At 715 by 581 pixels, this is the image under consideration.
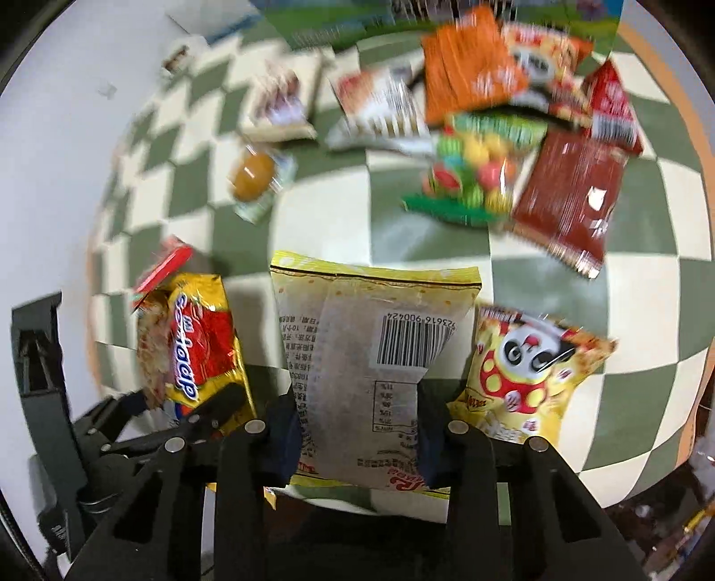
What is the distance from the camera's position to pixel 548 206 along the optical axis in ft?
0.488

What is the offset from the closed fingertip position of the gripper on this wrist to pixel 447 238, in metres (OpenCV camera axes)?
(0.064, -0.083, 0.056)

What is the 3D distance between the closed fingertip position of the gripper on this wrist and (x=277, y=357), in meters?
0.119

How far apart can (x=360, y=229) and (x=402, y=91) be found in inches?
4.46

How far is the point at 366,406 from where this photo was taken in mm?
100

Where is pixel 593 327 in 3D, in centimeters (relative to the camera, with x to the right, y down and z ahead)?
(17.2, 1.8, 14.5)

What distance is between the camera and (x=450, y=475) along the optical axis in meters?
0.064

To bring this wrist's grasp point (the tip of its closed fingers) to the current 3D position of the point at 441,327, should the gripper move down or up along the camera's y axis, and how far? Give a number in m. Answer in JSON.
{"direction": "up", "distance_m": 0.027}

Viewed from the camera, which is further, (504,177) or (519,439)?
(504,177)

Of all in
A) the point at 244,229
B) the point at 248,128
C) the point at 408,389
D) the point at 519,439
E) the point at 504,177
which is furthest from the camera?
the point at 244,229

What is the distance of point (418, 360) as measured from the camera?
10.2 centimetres

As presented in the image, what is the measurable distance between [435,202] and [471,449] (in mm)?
158

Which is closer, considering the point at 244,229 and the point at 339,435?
the point at 339,435

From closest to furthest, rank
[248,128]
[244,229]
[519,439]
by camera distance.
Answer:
[519,439]
[248,128]
[244,229]

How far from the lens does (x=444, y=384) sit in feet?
0.563

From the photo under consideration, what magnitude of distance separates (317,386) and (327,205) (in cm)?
15.6

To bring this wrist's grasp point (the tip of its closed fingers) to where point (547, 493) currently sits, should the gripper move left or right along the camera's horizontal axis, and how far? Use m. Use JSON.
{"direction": "right", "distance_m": 0.048}

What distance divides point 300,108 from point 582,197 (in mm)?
227

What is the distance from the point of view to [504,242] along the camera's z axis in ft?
0.570

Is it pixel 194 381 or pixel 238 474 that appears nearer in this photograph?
pixel 238 474

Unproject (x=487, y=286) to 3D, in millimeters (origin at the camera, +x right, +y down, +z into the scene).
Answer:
(91, -12, 177)

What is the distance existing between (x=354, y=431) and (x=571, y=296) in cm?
17.3

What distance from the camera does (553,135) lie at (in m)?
0.135

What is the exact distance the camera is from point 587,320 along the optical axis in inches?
5.80

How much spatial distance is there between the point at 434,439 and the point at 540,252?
159mm

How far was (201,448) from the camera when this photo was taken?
7.0 centimetres

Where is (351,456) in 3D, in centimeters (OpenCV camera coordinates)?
(-0.2, 6.3, 10.2)
